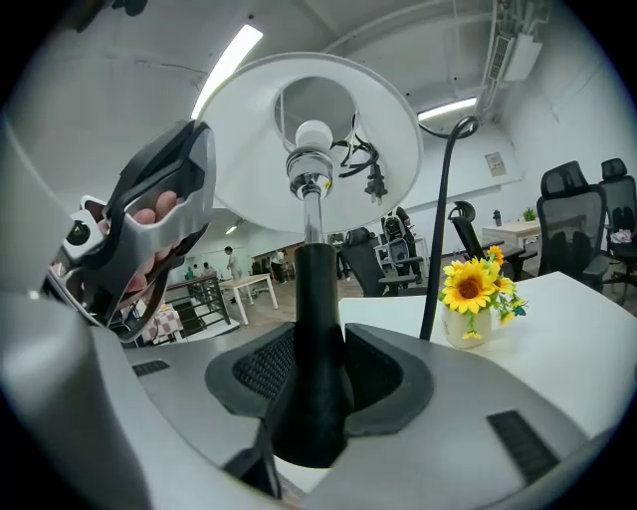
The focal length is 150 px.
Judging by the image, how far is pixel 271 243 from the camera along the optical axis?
4729 mm

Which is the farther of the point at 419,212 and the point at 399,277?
the point at 419,212

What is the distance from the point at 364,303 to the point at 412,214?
3.66m

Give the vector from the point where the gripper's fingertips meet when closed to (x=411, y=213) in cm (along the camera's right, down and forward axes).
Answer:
(227.9, -96.0, 328.5)

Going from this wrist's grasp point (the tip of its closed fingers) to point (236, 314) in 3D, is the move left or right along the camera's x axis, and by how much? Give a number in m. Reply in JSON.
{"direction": "left", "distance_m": 1.862}

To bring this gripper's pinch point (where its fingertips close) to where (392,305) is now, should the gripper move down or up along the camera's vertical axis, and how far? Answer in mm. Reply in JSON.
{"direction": "down", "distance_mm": 151}

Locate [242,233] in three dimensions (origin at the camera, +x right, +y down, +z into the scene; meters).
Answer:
(-2.709, -0.566, 4.867)

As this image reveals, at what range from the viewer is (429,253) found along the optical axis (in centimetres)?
323.9

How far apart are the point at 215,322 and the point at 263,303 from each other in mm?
1252

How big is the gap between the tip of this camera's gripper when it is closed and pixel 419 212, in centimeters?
410.2

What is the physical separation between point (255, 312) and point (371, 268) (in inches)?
110.79

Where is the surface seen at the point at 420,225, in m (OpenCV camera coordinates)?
(2.468, -0.601, 3.313)

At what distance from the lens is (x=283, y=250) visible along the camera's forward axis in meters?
4.58

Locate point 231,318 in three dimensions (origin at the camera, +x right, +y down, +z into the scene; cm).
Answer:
(-188.2, 144.3, 275.7)

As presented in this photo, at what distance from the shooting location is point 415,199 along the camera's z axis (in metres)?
3.24

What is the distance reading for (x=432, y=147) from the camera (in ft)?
8.75

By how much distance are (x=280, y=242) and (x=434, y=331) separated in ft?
14.99

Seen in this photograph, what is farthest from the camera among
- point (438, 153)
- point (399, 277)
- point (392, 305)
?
point (438, 153)

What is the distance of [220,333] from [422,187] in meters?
5.08

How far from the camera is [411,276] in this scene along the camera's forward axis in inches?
32.04

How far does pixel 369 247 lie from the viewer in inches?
52.79

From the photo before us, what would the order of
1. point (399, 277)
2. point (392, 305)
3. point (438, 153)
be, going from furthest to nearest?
point (438, 153), point (399, 277), point (392, 305)

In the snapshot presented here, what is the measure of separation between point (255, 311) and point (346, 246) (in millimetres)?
2862

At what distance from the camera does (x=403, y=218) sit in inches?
87.55

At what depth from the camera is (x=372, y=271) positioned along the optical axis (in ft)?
3.98

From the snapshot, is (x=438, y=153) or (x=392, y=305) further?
(x=438, y=153)

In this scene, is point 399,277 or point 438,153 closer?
point 399,277
